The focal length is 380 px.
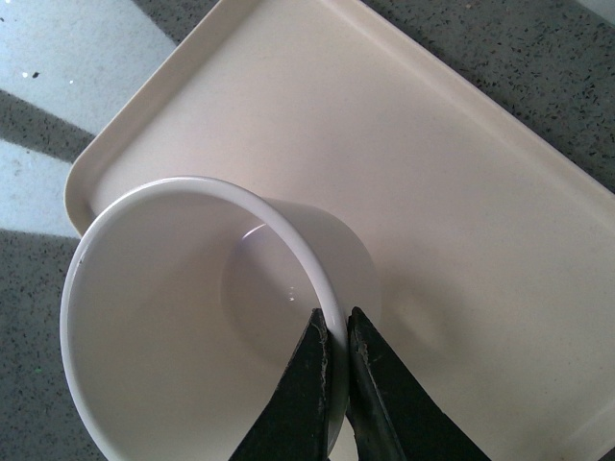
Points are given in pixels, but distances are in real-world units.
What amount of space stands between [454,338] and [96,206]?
227 mm

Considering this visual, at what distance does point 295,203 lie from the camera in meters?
0.212

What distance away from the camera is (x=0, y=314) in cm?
25.1

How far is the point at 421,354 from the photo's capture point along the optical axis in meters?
0.190

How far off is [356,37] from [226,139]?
0.318 ft

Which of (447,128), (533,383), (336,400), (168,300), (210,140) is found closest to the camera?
(336,400)

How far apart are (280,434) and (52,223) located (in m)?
0.256

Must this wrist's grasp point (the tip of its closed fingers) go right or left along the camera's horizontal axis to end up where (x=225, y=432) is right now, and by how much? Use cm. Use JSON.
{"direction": "left", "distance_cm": 3.6}

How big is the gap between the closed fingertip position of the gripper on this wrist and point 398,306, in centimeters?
10.3

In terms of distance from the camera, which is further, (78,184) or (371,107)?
(78,184)

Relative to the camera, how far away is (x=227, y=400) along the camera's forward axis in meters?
0.146

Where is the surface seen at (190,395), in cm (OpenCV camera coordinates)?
(-4.2, 5.8, 13.8)

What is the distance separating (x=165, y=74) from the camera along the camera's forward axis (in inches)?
9.38

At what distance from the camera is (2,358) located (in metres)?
0.246

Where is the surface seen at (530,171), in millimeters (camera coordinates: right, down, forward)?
(111, -32, 190)

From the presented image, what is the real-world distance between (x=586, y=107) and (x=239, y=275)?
0.623ft

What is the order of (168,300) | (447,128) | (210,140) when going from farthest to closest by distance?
(210,140) > (447,128) > (168,300)

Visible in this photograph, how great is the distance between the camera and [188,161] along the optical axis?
0.234 metres

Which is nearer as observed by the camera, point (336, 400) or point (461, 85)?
point (336, 400)

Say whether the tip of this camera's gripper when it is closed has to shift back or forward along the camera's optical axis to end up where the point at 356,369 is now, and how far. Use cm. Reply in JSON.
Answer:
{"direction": "back", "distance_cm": 2.2}

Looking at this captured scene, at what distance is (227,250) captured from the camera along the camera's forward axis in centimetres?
18.1

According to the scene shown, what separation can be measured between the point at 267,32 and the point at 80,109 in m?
0.140

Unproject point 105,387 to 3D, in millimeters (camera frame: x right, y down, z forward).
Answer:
(-63, 47, 118)

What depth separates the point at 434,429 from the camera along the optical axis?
0.062m

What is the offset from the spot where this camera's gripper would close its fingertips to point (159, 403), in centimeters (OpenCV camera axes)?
(-5.8, 3.4, 2.7)

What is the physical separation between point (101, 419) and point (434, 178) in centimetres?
17.7

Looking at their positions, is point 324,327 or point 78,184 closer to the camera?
point 324,327
